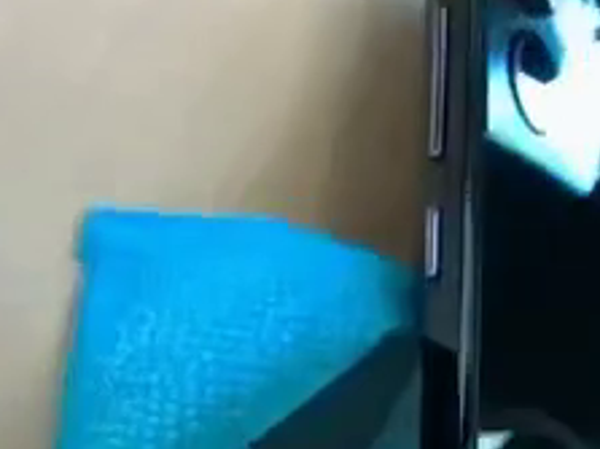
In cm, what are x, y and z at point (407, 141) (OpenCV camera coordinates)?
(1.9, -1.5, 15.2)

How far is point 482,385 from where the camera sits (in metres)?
0.10

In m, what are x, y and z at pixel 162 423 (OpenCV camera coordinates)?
(-0.016, 0.025, 0.116)

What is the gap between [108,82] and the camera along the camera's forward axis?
0.12 m

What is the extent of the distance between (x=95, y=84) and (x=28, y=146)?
0.47 inches

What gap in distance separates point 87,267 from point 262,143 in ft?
0.10

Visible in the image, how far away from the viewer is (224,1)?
13.4 centimetres

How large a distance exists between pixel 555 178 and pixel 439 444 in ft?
0.12

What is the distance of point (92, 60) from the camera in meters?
0.12

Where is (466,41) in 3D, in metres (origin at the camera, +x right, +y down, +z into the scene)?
(0.021, -0.023, 0.107)

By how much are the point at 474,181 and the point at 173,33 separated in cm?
5.1

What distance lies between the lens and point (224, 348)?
11.9 cm

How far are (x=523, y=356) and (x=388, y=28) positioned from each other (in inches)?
2.73

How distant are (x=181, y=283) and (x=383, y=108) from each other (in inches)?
1.93

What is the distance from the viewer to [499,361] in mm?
101

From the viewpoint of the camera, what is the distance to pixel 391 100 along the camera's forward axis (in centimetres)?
15.0

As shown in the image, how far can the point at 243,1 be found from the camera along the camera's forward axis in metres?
0.14

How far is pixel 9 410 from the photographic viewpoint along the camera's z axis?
0.12 m
